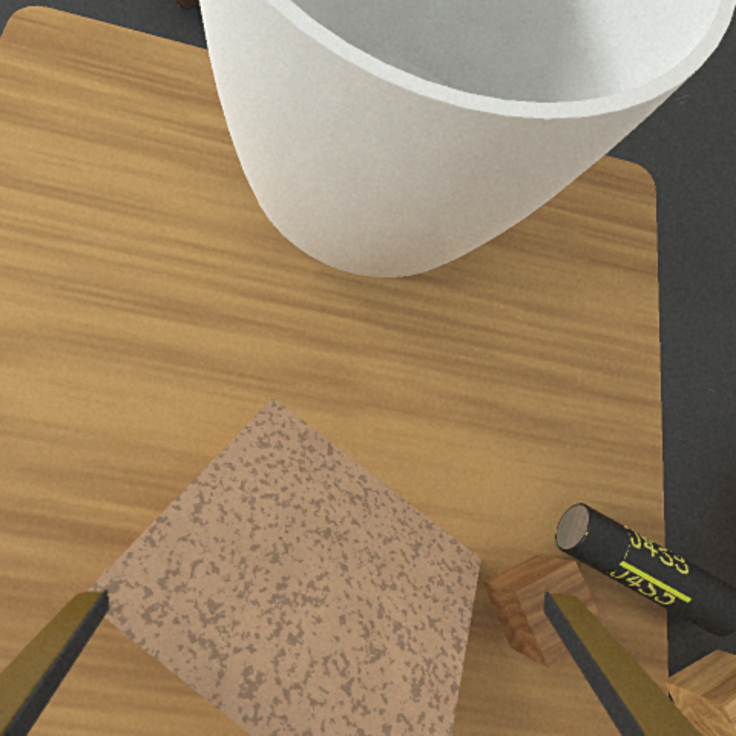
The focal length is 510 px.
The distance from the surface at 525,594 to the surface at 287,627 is 9 cm.
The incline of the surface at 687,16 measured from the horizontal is 90 degrees.
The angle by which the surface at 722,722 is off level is 89 degrees.
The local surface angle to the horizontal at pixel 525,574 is 90 degrees.
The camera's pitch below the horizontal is 70 degrees.
